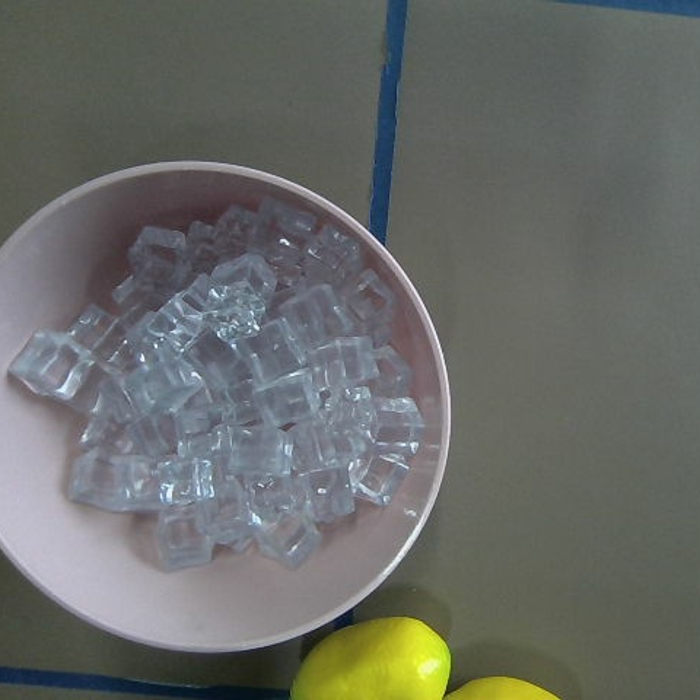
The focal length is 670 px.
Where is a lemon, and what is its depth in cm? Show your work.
Position in the image: (385, 656)
Edge pixels: (305, 658), (449, 658)
Size in the image = 449 - 305 = 144 px
True size ≈ 7.7 cm
Distance from the camera = focal length × true size / size in the image = 670 × 7.7 / 144 = 35.8 cm
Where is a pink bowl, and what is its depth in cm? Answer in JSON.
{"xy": [86, 554], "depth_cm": 30.6}
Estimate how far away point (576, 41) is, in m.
0.349
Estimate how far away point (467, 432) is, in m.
0.372
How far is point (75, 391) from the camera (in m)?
0.310
